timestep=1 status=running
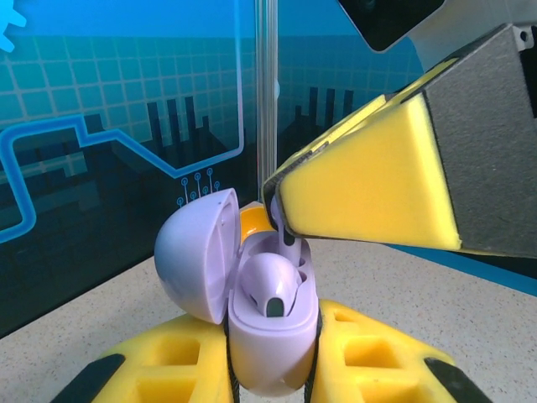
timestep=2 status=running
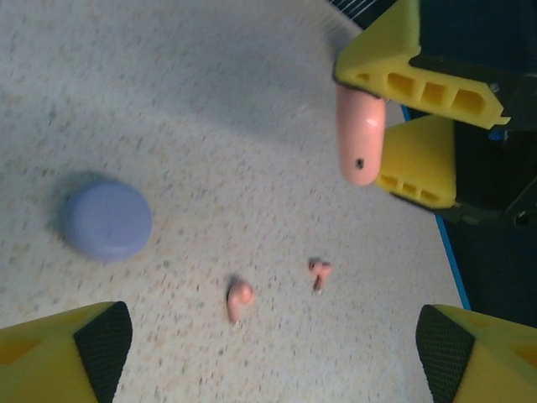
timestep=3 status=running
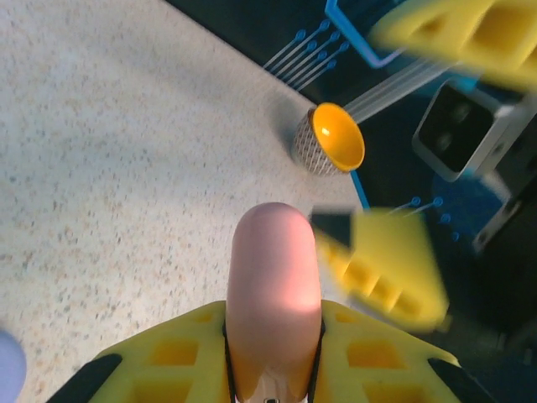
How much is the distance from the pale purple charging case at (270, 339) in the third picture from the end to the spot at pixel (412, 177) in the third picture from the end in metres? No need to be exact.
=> 0.04
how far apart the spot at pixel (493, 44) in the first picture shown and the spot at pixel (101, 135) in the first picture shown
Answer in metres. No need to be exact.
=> 0.56
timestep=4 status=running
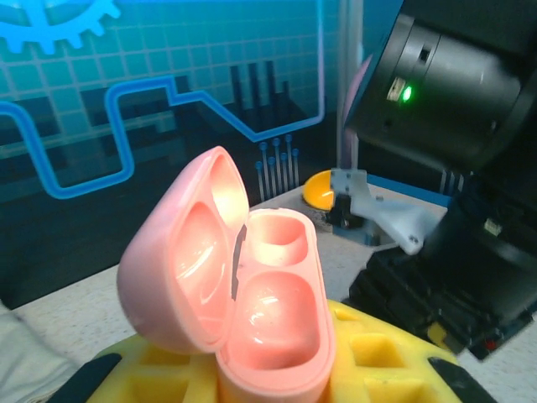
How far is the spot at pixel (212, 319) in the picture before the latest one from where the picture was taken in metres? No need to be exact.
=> 0.08
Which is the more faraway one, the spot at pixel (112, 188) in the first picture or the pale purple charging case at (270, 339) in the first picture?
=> spot at pixel (112, 188) in the first picture
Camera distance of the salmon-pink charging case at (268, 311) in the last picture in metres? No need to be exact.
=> 0.07
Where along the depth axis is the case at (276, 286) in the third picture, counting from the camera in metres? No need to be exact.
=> 0.06
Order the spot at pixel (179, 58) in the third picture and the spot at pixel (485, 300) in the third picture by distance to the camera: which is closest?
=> spot at pixel (485, 300) in the third picture
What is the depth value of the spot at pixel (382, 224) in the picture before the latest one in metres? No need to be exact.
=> 0.15
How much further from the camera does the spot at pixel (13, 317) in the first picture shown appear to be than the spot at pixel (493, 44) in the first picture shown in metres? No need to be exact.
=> 0.42
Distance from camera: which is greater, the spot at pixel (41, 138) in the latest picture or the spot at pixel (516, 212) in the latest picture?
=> spot at pixel (41, 138) in the latest picture
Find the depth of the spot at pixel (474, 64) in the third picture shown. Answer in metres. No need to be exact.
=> 0.08
